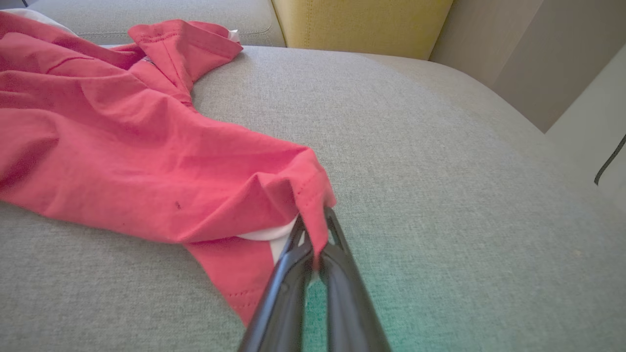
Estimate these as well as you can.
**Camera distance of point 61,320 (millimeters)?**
102 millimeters

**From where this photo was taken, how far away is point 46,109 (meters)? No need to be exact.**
0.15 meters

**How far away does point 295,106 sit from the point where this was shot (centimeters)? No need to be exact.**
22 centimeters

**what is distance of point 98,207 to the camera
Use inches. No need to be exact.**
5 inches

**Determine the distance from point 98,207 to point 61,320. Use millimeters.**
54 millimeters

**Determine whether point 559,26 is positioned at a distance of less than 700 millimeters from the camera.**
yes

